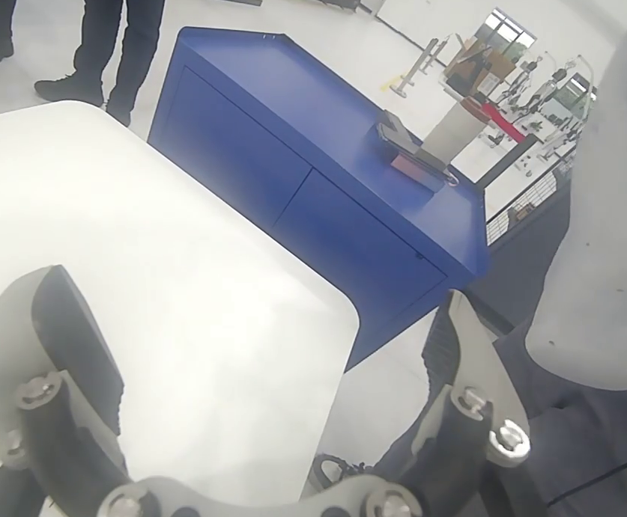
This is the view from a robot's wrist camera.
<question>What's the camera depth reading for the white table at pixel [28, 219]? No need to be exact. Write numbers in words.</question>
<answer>Three hundred seventy-four millimetres</answer>
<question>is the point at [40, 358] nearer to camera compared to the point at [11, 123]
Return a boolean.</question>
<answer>True</answer>
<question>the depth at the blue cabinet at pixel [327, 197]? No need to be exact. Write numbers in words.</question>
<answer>Six hundred seventeen millimetres</answer>
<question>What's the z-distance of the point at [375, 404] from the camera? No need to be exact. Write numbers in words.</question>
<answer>One thousand five hundred sixteen millimetres</answer>
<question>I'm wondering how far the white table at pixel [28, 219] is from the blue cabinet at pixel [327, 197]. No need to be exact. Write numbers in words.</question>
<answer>Four hundred thirty-two millimetres</answer>
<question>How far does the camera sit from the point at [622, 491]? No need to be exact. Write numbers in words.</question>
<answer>Four hundred forty-three millimetres</answer>
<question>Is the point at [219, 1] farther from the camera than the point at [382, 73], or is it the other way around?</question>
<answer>The point at [382, 73]</answer>
